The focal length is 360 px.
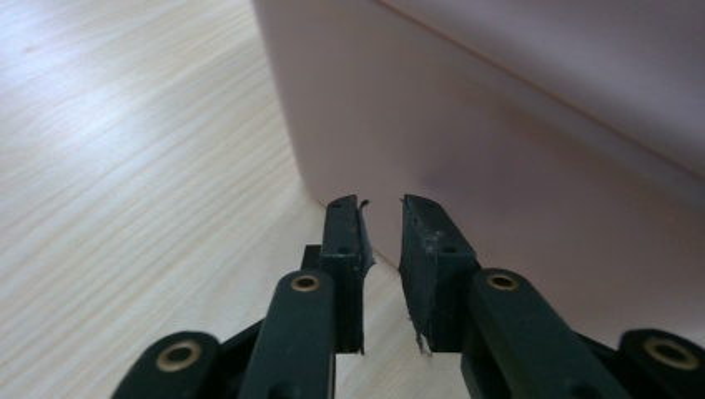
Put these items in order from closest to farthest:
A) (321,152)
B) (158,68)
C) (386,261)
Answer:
(321,152), (386,261), (158,68)

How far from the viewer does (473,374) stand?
72 mm

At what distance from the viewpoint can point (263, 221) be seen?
0.611 ft

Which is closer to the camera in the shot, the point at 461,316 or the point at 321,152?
the point at 461,316

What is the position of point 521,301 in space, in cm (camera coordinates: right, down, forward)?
(3.0, 1.8, 6.5)

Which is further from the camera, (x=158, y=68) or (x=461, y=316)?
(x=158, y=68)

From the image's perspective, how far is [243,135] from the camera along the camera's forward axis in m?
0.216

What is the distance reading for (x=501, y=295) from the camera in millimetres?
67

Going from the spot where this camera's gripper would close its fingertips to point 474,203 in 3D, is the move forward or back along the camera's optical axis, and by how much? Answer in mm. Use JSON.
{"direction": "back", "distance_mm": 22}

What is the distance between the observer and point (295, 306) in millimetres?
65

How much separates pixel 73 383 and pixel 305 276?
0.479 ft

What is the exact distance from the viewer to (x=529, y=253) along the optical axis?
0.280 feet

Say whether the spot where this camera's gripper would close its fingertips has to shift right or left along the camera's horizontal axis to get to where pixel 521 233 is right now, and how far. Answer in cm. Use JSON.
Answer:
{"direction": "right", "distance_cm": 3.7}

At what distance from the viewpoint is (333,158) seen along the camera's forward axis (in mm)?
146

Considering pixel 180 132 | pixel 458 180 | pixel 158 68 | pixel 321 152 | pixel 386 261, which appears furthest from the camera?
pixel 158 68

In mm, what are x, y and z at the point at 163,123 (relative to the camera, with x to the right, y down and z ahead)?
(-116, -47, 221)

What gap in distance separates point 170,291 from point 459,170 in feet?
0.472

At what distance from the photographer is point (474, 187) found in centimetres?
10.1

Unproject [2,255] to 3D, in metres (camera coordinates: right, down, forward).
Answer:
(-0.176, 0.028, 0.180)

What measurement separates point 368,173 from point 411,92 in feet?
0.129

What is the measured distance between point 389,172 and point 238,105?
0.513ft

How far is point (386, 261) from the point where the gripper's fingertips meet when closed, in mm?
64

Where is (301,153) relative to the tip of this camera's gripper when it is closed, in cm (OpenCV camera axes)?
(-3.2, -2.8, 4.9)

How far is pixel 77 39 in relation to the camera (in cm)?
26.5

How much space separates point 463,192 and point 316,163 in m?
0.085

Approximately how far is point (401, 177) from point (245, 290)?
0.345ft
